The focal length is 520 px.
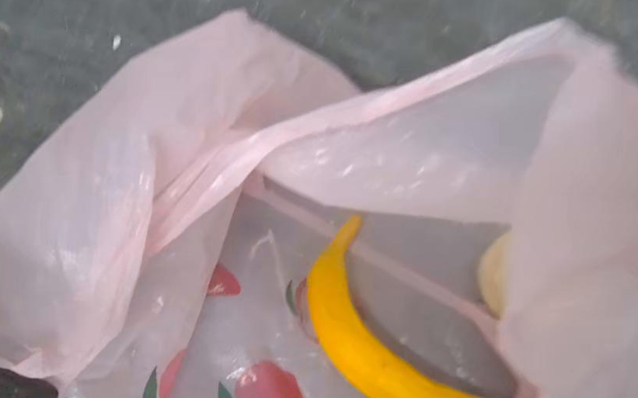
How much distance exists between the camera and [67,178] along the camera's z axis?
0.200 meters

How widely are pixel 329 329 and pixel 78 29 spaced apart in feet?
1.035

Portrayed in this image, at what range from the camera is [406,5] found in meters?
0.483

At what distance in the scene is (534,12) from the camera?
0.492m

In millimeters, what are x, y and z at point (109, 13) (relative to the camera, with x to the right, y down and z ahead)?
(-180, -145, 450)

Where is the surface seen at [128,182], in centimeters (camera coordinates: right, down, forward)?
(-7.6, -0.6, 20.1)

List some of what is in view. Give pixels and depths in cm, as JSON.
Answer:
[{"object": "banana", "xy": [385, 371], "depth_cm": 33.1}]

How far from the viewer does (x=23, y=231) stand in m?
0.193

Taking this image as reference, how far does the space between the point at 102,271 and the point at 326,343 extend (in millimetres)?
181

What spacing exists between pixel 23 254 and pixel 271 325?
195 mm

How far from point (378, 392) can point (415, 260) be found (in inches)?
3.89

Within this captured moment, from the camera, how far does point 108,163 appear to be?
20.3 centimetres

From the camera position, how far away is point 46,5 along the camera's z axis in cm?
44.8

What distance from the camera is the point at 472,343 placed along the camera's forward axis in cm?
36.9

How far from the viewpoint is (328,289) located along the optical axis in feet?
1.151
